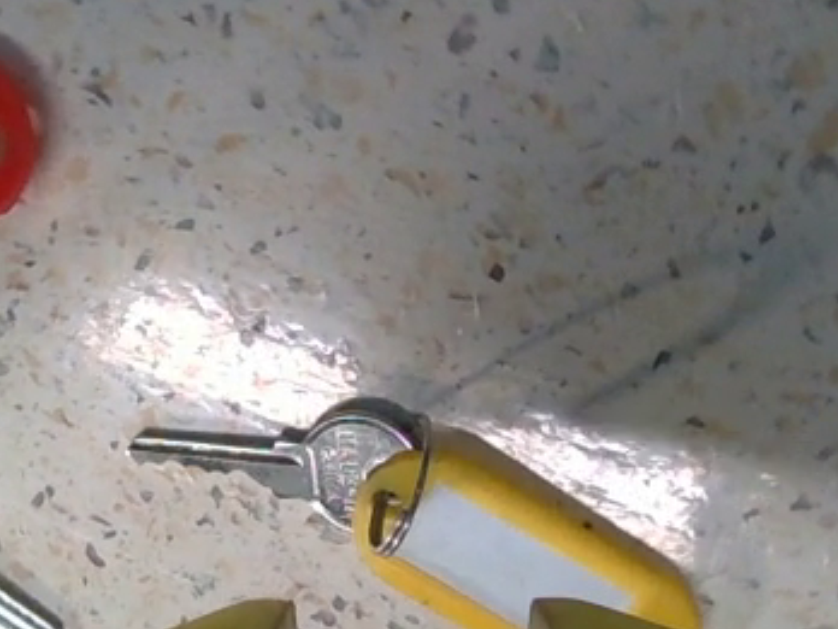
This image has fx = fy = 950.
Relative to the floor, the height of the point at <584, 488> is 0 millimeters.
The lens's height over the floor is 108 millimeters.
